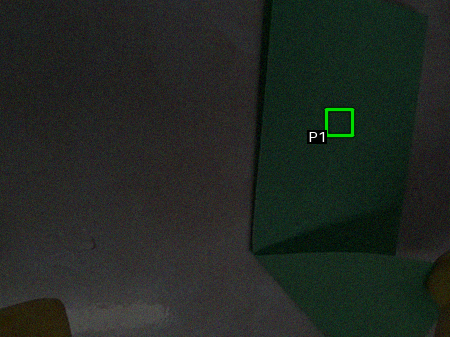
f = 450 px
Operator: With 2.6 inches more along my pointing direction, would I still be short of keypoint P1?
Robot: yes
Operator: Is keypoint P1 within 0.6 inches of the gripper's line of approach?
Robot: no
